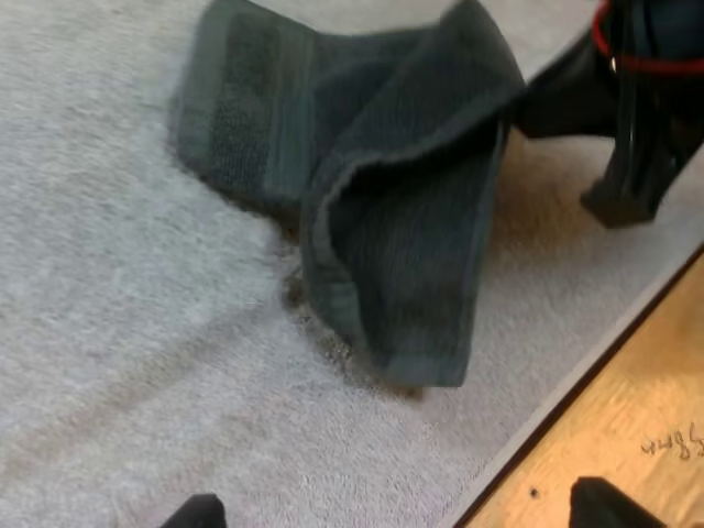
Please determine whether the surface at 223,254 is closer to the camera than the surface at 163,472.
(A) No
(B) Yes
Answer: A
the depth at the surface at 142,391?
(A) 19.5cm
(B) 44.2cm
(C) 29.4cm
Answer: C
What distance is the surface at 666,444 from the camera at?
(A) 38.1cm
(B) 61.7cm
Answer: A
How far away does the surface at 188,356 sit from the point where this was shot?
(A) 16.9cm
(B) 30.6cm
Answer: B
